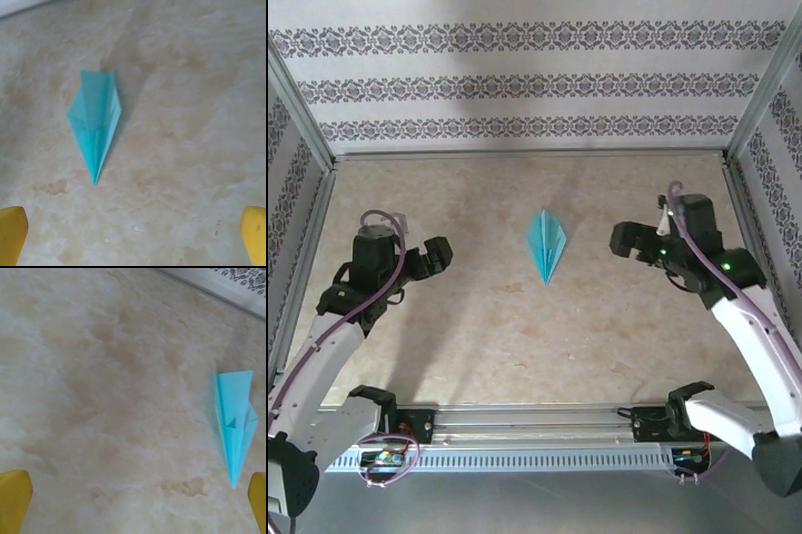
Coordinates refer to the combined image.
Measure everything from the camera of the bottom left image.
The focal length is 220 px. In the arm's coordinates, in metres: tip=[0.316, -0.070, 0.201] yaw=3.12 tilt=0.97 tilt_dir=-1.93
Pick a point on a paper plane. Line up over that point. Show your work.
Paper plane: at (234, 422)
Where the gripper would land: (67, 495)
Offset right in the picture ≈ 0.247 m
Offset up in the picture ≈ 0.116 m
Picture right, in the arm's axes = (cos(yaw), sin(yaw)) = (cos(3.12), sin(3.12)) = (-1.000, 0.022)
Picture up, in the arm's axes = (-sin(yaw), cos(yaw)) = (-0.022, -1.000)
Move = offset right × picture right + offset up × picture up = 0.247 × (-1.000, 0.022) + 0.116 × (-0.022, -1.000) = (-0.250, -0.111) m
Target = tip + move = (0.316, -0.070) + (-0.250, -0.111) = (0.066, -0.181) m
Distance to move = √((-0.250)² + (-0.111)²) = 0.274 m
Lined up already (within 0.02 m)? 0.274 ≥ 0.02, so no
